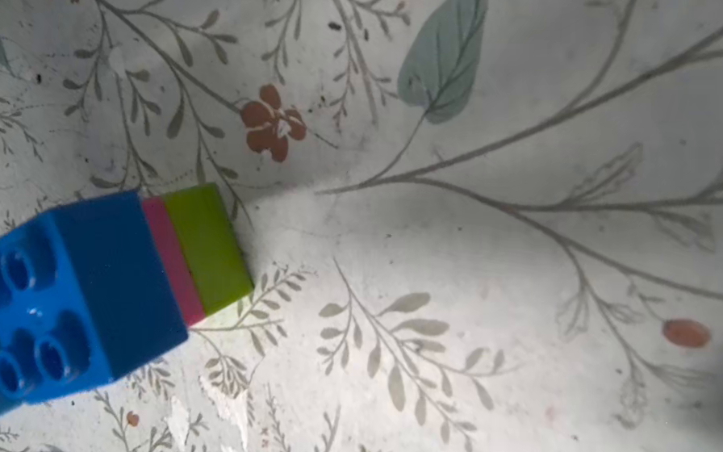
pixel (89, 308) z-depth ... 0.100 meters
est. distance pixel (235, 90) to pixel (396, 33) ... 0.049 meters
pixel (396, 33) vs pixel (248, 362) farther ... pixel (248, 362)
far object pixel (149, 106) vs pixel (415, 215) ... pixel (149, 106)
